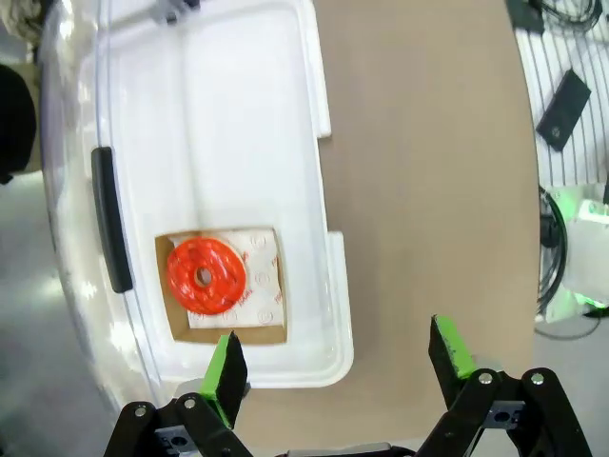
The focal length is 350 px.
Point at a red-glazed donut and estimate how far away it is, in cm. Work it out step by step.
Position in the image: (200, 252)
Opposite edges: (176, 246), (233, 304)
Size in pixels = √((233 - 176)² + (304 - 246)²) = 81 px
True size ≈ 9.0 cm
Distance = focal length × true size / size in pixels = 350 × 9.0 / 81 = 38.9 cm
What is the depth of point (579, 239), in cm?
43.0
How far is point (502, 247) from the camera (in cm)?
36.2
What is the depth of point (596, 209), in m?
0.429
